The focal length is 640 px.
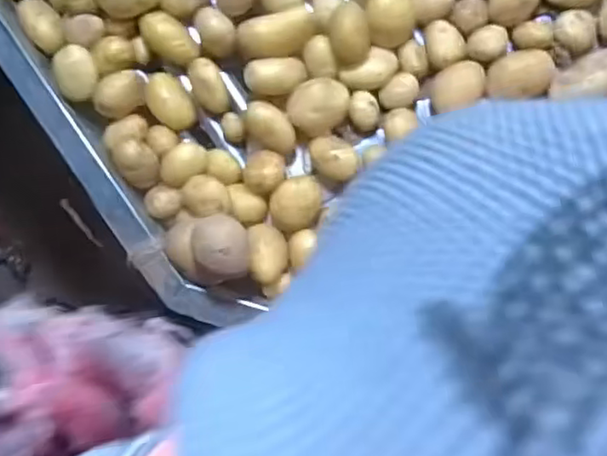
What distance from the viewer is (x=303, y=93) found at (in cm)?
52.0

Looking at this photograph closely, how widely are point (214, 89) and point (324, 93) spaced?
0.10 m

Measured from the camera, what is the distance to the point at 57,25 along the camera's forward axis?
1.766 ft

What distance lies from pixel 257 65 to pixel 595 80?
0.26m

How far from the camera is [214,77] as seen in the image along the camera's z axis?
0.54m

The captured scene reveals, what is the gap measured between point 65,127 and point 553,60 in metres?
0.40

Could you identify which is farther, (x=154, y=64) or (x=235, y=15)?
(x=154, y=64)

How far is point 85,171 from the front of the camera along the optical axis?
51.1cm

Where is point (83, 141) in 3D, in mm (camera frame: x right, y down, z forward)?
(-181, -71, 516)

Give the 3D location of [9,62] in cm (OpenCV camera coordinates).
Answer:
(-24.1, -13.6, 51.5)

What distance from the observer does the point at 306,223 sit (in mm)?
536

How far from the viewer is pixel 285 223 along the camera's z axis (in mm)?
541

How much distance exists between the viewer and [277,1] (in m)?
0.53

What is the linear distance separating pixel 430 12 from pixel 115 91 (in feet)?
0.87

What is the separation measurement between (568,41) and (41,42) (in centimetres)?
43.4

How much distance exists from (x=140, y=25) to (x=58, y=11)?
75mm

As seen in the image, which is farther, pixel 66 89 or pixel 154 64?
pixel 154 64

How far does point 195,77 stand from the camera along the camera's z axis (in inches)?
21.25

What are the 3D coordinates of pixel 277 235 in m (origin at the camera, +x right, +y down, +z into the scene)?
(-0.022, 0.006, 0.536)

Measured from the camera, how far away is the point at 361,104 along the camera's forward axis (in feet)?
1.74
